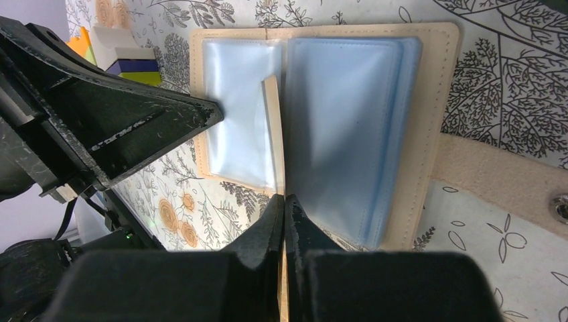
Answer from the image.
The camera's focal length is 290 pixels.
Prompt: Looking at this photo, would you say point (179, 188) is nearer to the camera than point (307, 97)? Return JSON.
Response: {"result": false}

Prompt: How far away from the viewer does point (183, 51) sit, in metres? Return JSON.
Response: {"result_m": 0.223}

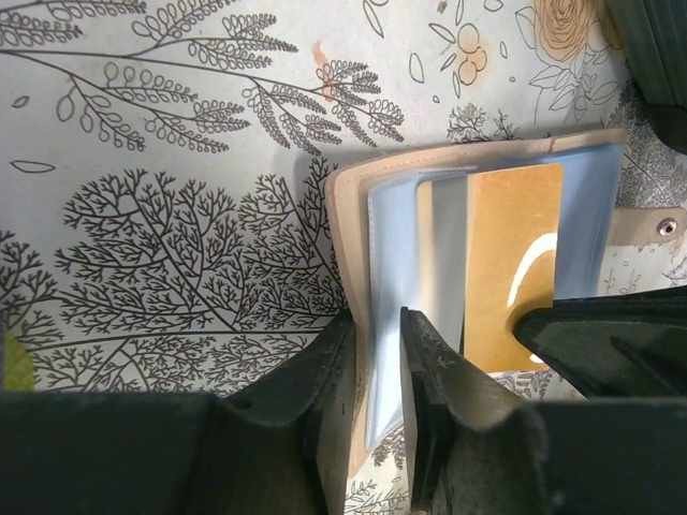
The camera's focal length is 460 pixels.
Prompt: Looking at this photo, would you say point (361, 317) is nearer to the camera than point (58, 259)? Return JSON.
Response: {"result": false}

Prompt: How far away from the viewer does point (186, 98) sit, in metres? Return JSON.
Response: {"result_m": 0.105}

